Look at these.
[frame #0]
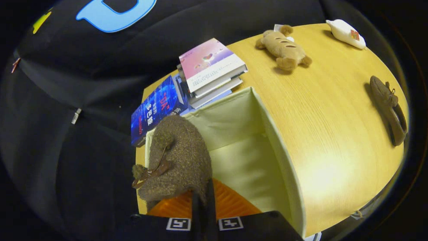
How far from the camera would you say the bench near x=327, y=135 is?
251 millimeters
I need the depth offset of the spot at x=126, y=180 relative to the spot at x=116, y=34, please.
268 millimeters
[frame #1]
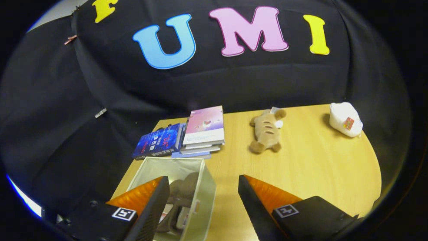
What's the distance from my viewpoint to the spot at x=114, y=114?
859 millimeters
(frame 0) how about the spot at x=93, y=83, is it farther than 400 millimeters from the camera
yes
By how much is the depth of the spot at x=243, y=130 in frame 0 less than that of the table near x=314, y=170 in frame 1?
94 millimeters
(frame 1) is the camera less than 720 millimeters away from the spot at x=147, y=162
yes
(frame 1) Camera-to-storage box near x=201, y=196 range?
290 millimeters
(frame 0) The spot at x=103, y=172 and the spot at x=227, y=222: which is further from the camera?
the spot at x=103, y=172
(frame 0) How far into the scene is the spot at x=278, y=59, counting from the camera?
349 millimeters
